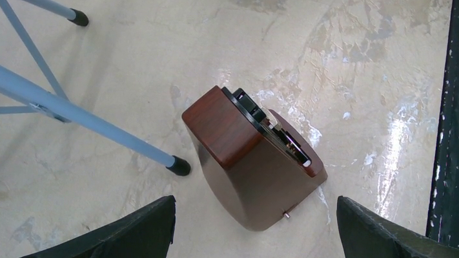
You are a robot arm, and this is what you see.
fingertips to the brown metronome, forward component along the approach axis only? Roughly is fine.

Around 2 centimeters forward.

